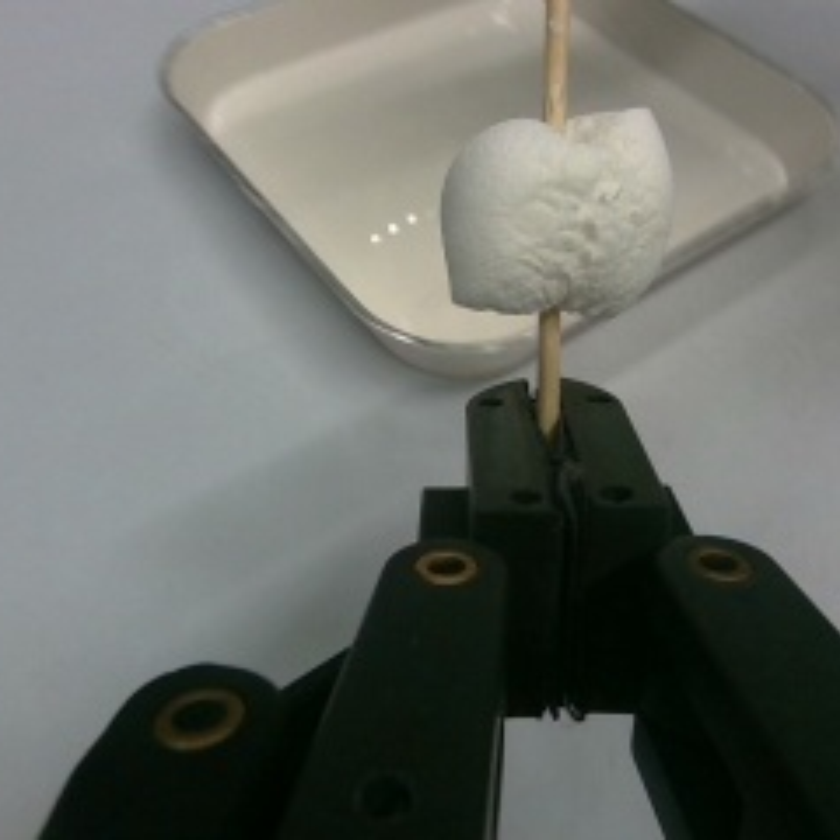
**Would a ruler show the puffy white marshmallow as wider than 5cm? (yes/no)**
No

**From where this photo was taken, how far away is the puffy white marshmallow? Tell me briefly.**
9.8cm.

